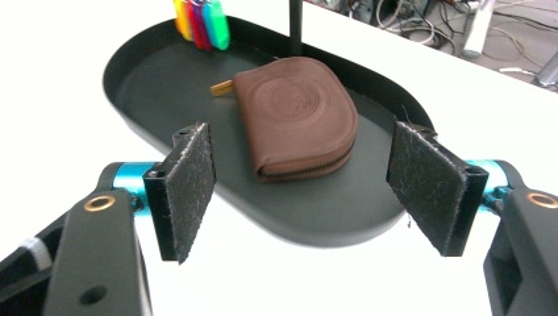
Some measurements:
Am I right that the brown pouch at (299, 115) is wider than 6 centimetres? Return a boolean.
true
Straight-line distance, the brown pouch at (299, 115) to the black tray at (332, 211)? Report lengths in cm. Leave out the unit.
7.3
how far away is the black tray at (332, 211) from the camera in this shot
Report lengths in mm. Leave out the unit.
197
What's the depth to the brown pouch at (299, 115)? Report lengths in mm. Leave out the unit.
212
